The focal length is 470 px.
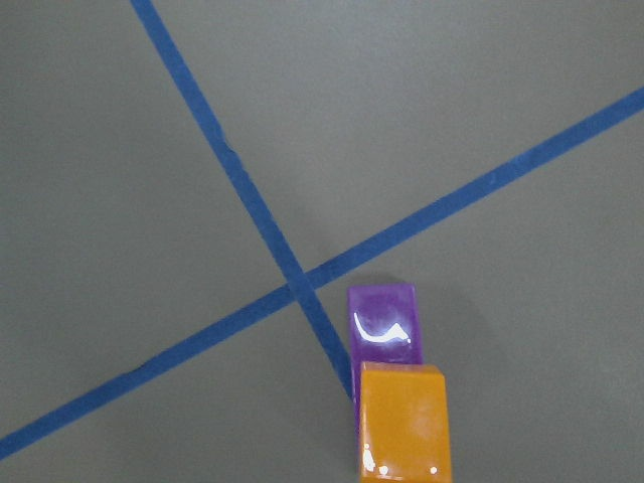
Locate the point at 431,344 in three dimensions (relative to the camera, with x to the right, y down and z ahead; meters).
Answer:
(0.053, 0.052, 0.230)

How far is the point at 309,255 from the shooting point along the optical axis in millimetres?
237

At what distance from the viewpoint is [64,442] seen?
24.4cm

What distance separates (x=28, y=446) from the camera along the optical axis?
0.246 metres

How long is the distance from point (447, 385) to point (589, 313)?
7.6 cm

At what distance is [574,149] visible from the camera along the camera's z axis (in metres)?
0.228

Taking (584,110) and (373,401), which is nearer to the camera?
(373,401)

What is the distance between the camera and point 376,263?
9.20 inches

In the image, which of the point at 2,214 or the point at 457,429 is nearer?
the point at 457,429

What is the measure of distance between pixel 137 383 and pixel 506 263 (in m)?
0.198

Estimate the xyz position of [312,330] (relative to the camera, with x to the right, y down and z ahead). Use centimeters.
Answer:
(-0.5, 4.6, 23.5)

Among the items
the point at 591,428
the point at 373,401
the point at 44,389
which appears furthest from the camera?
the point at 44,389

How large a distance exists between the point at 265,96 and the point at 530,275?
161mm

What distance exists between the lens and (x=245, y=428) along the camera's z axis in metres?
0.236

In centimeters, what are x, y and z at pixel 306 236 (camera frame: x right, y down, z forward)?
(-0.9, -0.2, 23.7)

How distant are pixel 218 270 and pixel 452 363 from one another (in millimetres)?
126

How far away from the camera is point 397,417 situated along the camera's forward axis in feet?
0.542

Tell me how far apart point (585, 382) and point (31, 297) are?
0.285m

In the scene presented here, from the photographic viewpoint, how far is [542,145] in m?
0.229

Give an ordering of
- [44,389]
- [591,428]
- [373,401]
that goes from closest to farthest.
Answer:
[373,401], [591,428], [44,389]

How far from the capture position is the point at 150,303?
243 millimetres

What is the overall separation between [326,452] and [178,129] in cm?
18.2

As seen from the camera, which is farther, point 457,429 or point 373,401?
point 457,429
